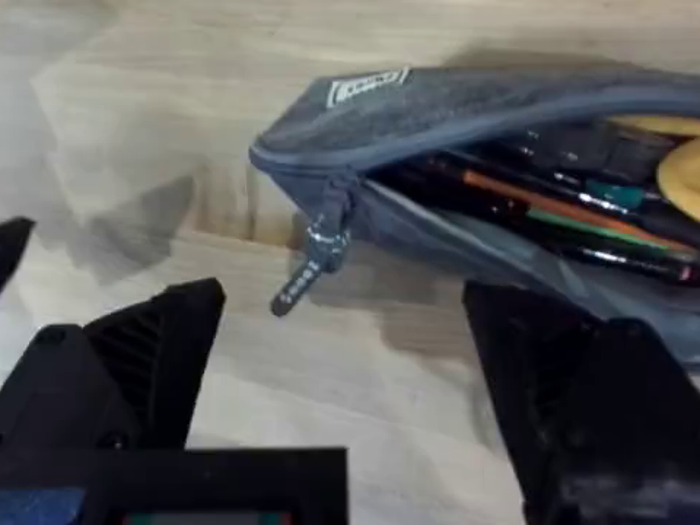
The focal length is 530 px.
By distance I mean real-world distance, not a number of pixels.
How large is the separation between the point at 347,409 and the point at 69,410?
226 mm

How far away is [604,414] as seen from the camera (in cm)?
11.2

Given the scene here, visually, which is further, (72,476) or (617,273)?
(617,273)

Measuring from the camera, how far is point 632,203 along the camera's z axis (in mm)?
220

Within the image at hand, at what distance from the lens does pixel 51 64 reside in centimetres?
33.1

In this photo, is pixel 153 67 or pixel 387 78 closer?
pixel 387 78

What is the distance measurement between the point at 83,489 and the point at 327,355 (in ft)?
0.753

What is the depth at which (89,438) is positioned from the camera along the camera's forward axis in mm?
109

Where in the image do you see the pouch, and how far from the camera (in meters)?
(508, 175), 0.228 meters

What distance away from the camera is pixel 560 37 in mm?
249

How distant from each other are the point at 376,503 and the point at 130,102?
0.953 ft

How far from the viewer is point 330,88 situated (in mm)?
252

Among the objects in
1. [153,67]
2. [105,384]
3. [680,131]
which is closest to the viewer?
[105,384]

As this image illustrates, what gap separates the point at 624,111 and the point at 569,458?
0.362 ft

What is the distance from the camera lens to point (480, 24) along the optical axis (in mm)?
258

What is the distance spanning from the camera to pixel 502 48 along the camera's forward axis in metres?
0.257

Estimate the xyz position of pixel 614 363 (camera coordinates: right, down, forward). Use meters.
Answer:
(0.062, 0.024, 0.126)

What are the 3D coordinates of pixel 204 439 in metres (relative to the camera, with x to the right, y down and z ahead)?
(-0.099, 0.121, 0.363)
